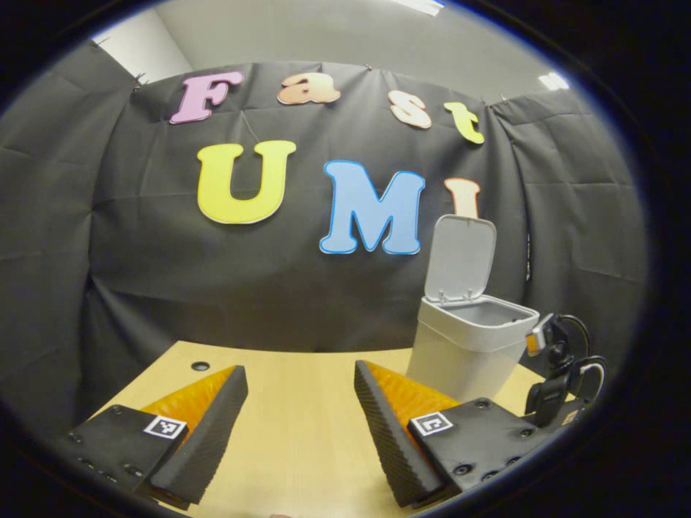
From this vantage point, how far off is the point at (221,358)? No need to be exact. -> Approx. 57 cm.
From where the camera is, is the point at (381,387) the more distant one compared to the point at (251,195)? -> No.
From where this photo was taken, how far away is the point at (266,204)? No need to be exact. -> Approx. 62 cm.
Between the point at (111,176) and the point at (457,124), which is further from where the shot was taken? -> The point at (457,124).
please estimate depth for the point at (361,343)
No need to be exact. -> Approx. 74 cm.
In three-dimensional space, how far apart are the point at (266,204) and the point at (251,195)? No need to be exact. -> Approx. 5 cm.
